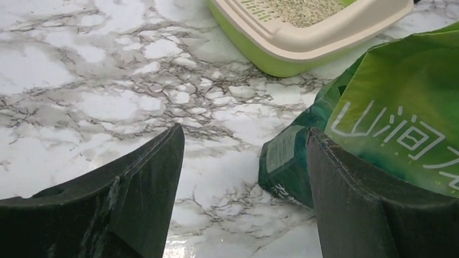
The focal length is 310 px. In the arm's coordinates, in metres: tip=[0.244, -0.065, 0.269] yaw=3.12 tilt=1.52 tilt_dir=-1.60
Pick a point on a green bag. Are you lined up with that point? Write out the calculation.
Green bag: at (419, 107)
Going straight down, the gripper lands at: (209, 245)
Offset right in the picture ≈ 0.144 m
Offset up in the picture ≈ 0.063 m
Picture right, in the arm's axes = (cos(yaw), sin(yaw)) = (cos(3.12), sin(3.12)) = (-1.000, 0.022)
Picture up, in the arm's axes = (-sin(yaw), cos(yaw)) = (-0.022, -1.000)
Move = offset right × picture right + offset up × picture up = 0.144 × (-1.000, 0.022) + 0.063 × (-0.022, -1.000) = (-0.145, -0.060) m
Target = tip + move = (0.244, -0.065) + (-0.145, -0.060) = (0.099, -0.125) m
Distance to move = √((-0.145)² + (-0.060)²) = 0.157 m
Lined up (within 0.02 m)? 0.157 ≥ 0.02, so no
